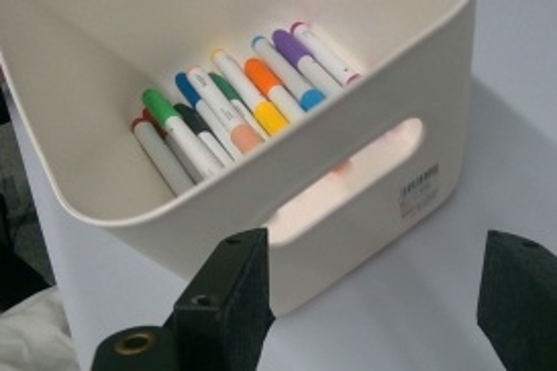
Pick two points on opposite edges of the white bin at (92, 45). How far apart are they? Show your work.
True size ~ 18.7 cm
Edge pixels: (35, 148), (462, 148)
Apparent size = 462 - 35 = 427 px
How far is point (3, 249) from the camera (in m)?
0.52
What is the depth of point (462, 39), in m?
0.16
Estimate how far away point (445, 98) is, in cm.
18.4
